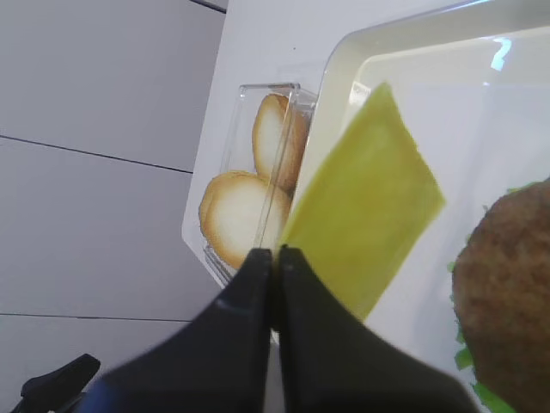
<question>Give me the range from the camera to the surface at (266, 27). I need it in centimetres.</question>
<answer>55.0 cm.</answer>
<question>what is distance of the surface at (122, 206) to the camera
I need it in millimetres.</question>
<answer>1039 mm.</answer>
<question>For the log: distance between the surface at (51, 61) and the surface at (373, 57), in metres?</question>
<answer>0.833 m.</answer>
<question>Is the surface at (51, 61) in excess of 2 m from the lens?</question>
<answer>No.</answer>
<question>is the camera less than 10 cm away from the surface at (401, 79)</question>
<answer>No.</answer>
